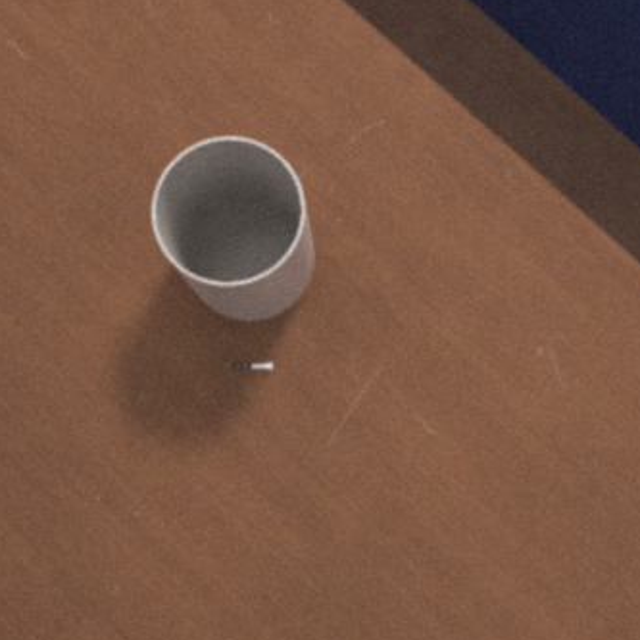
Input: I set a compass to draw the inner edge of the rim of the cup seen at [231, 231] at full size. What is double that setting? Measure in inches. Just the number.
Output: 2.7
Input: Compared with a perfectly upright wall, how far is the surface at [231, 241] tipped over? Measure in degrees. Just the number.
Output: 90
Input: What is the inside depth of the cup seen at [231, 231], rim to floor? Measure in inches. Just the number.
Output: 3.9
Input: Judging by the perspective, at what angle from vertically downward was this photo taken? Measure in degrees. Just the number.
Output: 10
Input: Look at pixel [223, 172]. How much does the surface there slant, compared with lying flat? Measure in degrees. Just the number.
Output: 90
